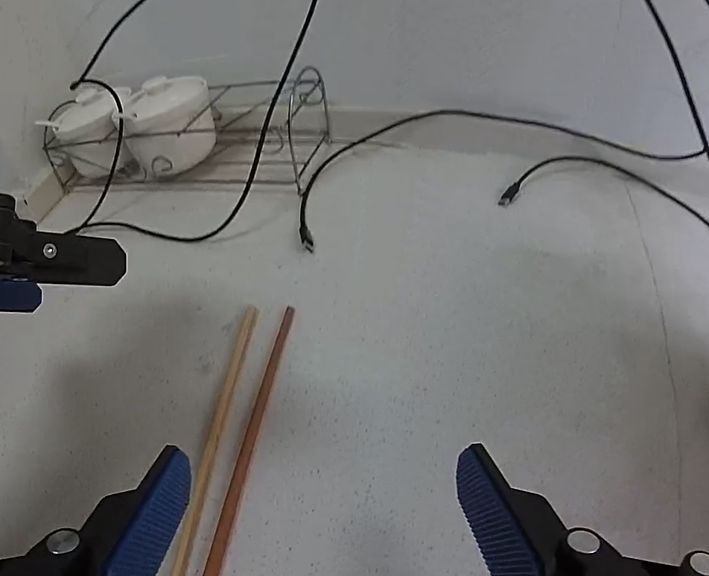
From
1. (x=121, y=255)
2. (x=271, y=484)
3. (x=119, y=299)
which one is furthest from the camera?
(x=119, y=299)

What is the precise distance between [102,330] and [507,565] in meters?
0.313

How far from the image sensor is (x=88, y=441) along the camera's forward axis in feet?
0.773

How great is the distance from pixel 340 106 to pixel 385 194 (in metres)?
0.119

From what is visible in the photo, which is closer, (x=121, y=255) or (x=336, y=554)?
(x=121, y=255)

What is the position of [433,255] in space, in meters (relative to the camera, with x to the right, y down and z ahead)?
(0.056, -0.024, 0.321)

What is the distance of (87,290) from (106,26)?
0.312 m

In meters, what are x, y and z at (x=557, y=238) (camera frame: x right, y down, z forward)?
(0.155, -0.040, 0.324)

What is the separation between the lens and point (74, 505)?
0.675 feet

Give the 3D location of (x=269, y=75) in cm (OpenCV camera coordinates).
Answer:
(-8.1, -21.4, 41.8)

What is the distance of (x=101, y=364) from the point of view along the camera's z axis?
27.7 centimetres

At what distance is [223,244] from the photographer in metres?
0.350

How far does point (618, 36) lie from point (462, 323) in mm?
286

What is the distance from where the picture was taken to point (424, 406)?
0.787 feet

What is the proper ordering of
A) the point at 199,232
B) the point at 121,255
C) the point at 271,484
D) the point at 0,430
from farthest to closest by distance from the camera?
the point at 199,232 → the point at 0,430 → the point at 271,484 → the point at 121,255

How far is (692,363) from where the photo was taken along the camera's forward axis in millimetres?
239

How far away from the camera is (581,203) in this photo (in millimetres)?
354

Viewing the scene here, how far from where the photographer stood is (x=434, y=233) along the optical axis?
33.7cm

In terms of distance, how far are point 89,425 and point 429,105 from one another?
1.266ft

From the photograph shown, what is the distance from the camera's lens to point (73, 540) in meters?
0.061

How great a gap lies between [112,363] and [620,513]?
32.4 cm

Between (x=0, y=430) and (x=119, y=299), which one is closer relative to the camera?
(x=0, y=430)

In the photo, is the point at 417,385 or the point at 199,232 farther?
the point at 199,232
